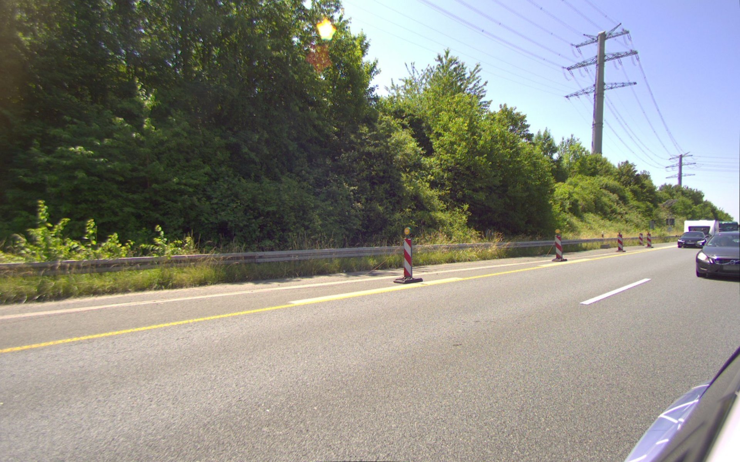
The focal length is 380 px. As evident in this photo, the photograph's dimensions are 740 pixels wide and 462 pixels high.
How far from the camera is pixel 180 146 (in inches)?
579

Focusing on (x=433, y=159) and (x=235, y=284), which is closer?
(x=235, y=284)

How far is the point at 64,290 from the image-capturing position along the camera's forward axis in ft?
26.9

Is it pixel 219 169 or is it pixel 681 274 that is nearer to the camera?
pixel 681 274

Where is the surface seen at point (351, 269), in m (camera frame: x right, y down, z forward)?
(-0.48, 1.45, 13.33)

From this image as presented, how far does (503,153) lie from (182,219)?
1902 cm

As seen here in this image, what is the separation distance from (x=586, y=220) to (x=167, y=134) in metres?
40.2

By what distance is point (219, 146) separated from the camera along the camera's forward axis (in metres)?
15.7

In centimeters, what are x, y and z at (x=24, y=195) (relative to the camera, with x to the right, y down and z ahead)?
(-993, -87, 1117)

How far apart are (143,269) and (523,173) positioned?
24.2 m

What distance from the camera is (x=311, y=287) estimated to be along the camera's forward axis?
9534 millimetres

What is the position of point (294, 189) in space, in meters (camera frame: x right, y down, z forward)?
(-2.92, -1.47, 15.84)

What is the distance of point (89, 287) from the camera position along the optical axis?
8541 mm

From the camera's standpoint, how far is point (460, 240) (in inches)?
787

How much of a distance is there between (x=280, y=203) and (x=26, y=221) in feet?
24.1

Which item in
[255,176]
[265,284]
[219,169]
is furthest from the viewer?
[255,176]

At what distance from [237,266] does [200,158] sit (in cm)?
621

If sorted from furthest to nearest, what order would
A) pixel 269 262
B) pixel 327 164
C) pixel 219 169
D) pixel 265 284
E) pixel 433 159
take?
pixel 433 159, pixel 327 164, pixel 219 169, pixel 269 262, pixel 265 284

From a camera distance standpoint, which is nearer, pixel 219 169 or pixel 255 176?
pixel 219 169

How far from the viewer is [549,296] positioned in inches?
330

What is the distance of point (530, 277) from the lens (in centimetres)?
1179

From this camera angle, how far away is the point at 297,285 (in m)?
10.0

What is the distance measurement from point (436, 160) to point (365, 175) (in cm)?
641
